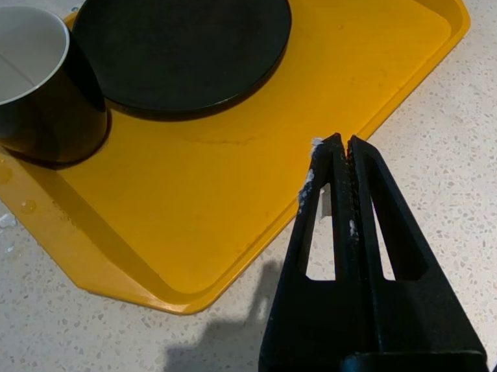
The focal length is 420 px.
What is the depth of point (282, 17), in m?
0.405
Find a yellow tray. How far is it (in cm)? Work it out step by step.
Position in the image: (228, 190)
Edge pixels: (39, 244), (469, 19)
Span in the image = sqrt((469 - 39)**2 + (244 - 19)**2) = 485 px
Actual span ~ 41.4 cm
Depth = focal length * actual span / span in the image = 420 * 41.4 / 485 = 35.9 cm
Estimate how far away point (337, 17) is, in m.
0.427
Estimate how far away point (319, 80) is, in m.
0.389
